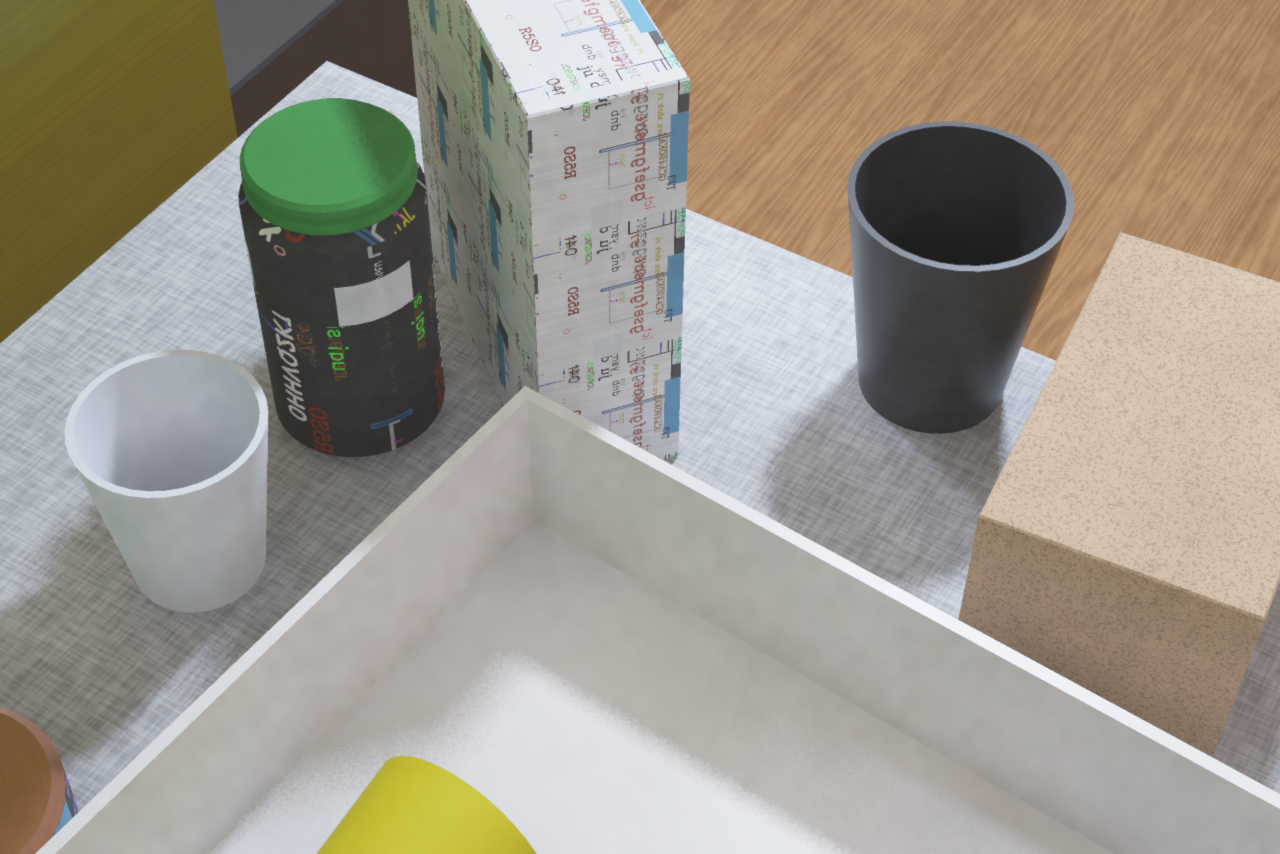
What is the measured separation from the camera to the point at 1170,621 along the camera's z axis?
0.715 meters

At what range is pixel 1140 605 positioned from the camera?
71.6 centimetres

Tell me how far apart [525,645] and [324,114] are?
0.217 meters

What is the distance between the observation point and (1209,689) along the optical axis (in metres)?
0.729

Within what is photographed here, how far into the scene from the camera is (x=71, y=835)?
65.5cm

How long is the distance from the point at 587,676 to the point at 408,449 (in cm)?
14.0

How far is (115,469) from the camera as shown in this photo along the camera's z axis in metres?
0.798

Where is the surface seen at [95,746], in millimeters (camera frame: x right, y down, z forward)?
(-201, 118, 766)

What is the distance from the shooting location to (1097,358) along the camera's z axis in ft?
2.540

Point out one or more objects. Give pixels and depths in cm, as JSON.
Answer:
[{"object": "box", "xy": [561, 199], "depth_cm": 73.6}]

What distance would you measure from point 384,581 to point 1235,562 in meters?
0.300

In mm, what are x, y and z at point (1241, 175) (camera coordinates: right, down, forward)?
(694, -290, 2392)

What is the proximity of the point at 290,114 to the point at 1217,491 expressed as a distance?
0.371 meters

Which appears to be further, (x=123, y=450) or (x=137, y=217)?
(x=137, y=217)

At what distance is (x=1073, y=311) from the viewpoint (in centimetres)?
224.0

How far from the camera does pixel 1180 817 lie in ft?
2.293

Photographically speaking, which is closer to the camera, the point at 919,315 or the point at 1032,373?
the point at 919,315

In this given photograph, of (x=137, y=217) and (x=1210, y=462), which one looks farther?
(x=137, y=217)
